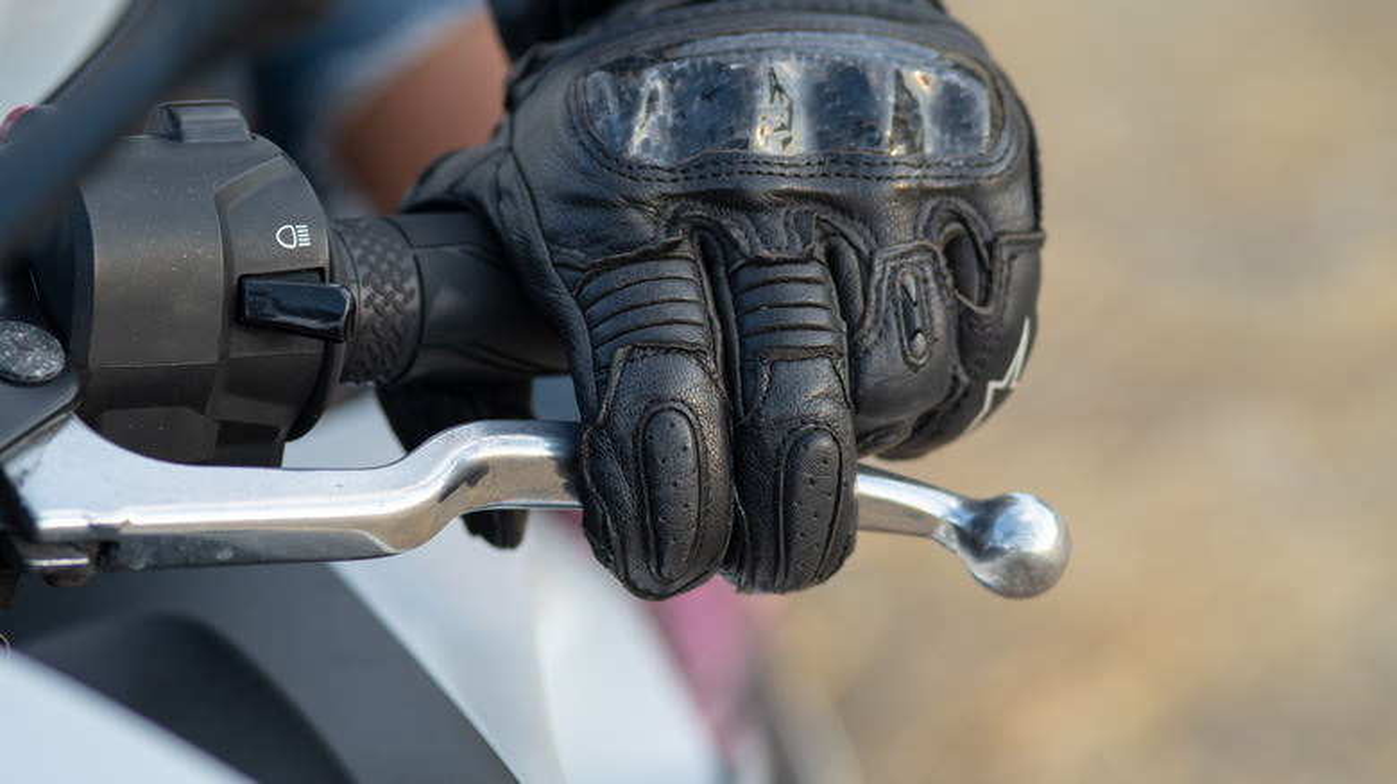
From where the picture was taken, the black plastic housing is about 43.1 centimeters away.
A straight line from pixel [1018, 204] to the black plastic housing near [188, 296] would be 18.6 centimeters long.
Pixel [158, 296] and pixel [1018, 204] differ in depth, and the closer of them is pixel [158, 296].
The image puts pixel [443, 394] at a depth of 52.2 centimeters.
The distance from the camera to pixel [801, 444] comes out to 46.0 centimeters.
